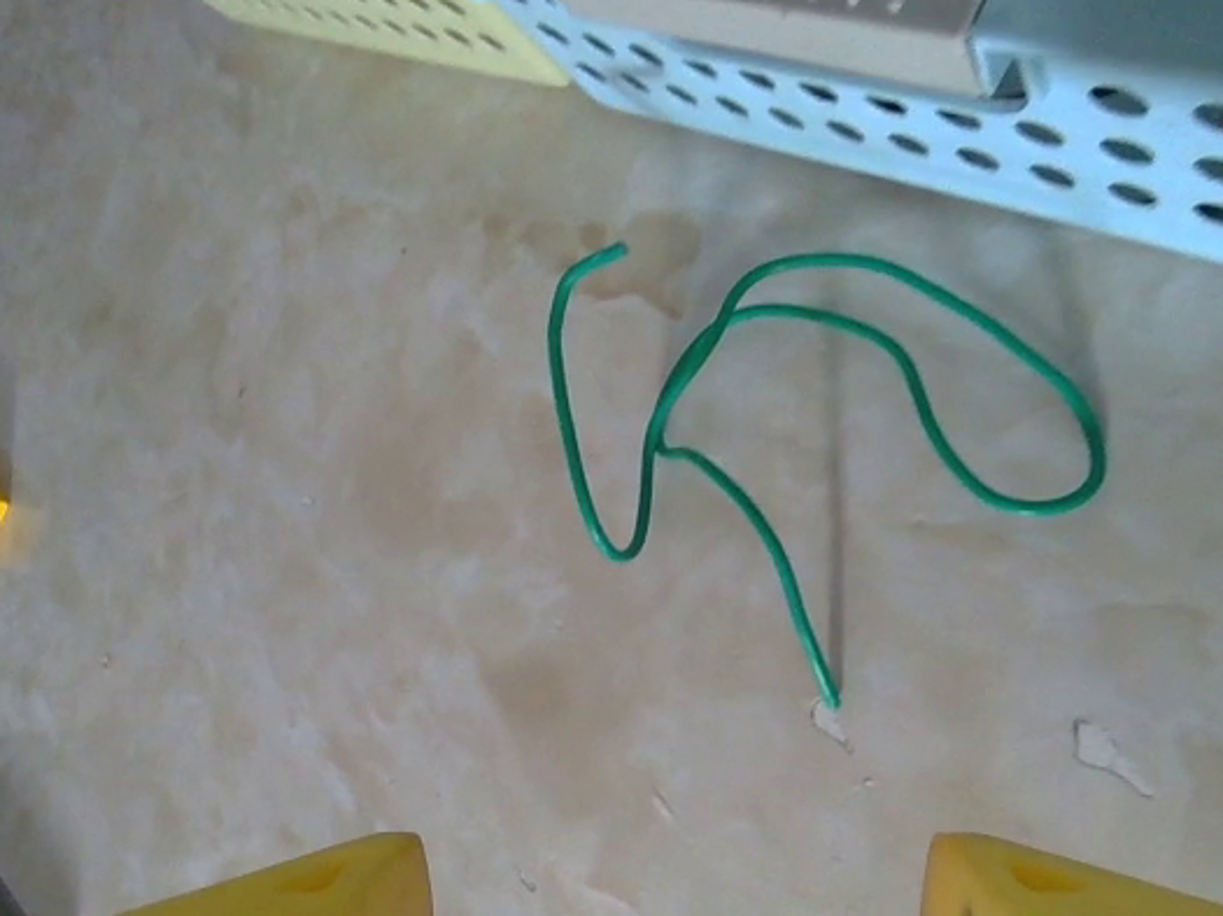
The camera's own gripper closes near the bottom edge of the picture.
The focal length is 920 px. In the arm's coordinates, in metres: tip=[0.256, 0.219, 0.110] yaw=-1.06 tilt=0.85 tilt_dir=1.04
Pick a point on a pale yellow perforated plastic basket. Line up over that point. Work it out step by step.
Pale yellow perforated plastic basket: pixel (399, 10)
Spot straight below the gripper: (930, 827)
Offset right in the picture ≈ -0.121 m
Offset up in the picture ≈ 0.217 m
Picture right, in the arm's axes = (cos(yaw), sin(yaw)) = (cos(-1.06), sin(-1.06)) = (0.489, -0.872)
Picture up, in the arm's axes = (-sin(yaw), cos(yaw)) = (0.872, 0.489)
Move = offset right * picture right + offset up * picture up = -0.121 * (0.489, -0.872) + 0.217 * (0.872, 0.489) = (0.130, 0.212) m
Goal = tip + move = (0.256, 0.219) + (0.130, 0.212) = (0.386, 0.431) m
Length of the move = sqrt(0.130^2 + 0.212^2) = 0.249 m
Lined up before moving (within 0.02 m)? 0.249 >= 0.02, so no
